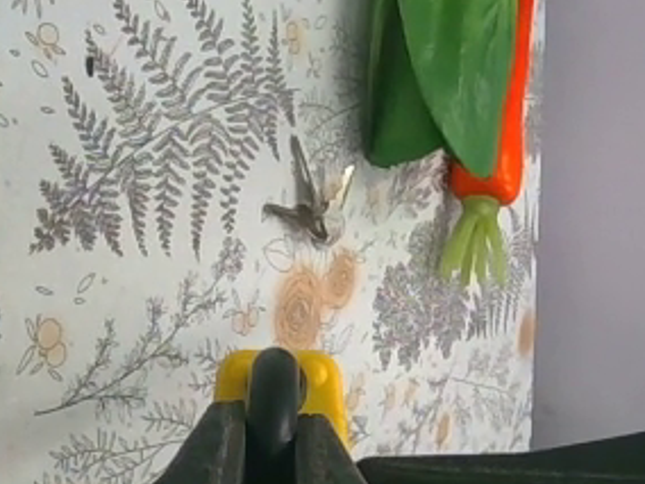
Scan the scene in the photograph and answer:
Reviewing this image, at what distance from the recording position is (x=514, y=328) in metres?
0.699

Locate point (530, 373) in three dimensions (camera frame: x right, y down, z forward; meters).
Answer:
(0.174, 0.112, 0.752)

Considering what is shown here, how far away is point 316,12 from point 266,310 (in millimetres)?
133

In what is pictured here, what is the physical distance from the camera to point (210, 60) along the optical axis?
1.109 ft

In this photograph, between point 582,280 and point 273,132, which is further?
point 582,280

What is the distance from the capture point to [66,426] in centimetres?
28.2

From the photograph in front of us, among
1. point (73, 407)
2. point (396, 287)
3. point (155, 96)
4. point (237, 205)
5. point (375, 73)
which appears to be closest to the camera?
point (73, 407)

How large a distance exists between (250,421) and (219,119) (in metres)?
0.228

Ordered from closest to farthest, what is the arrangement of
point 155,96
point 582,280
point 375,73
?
point 155,96 → point 375,73 → point 582,280

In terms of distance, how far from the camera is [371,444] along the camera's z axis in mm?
486

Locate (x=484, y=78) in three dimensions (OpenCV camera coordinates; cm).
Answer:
(7.4, -7.5, 42.3)

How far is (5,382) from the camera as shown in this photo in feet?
0.853

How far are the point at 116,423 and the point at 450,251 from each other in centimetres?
27.8

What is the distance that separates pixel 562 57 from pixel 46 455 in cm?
56.7

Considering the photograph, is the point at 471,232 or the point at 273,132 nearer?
the point at 273,132

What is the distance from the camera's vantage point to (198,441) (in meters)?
0.123

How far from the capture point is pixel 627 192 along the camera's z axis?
2.368 ft

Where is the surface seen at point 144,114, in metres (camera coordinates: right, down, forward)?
(-0.061, -0.043, 0.307)

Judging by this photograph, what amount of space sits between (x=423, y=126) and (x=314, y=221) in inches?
2.64

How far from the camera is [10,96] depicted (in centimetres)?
25.6

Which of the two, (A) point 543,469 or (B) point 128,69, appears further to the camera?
(B) point 128,69

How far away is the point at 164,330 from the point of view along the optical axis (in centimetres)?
32.4

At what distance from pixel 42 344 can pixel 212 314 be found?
0.090 m
